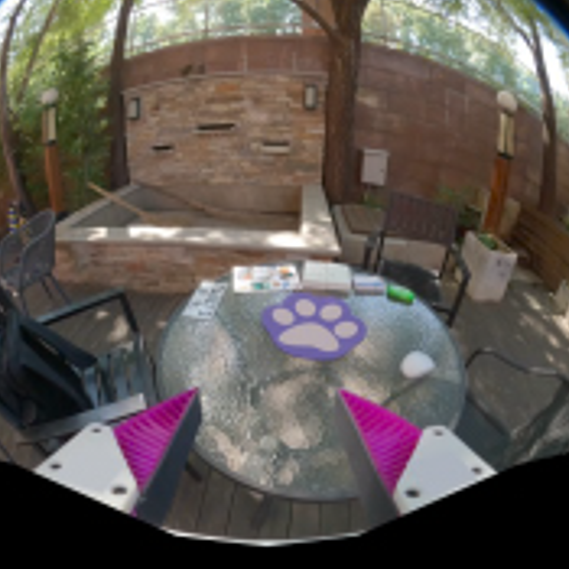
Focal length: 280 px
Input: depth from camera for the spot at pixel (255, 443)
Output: about 1.4 ft
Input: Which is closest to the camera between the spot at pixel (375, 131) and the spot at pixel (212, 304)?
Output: the spot at pixel (212, 304)
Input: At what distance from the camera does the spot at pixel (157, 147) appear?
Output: about 10.3 ft
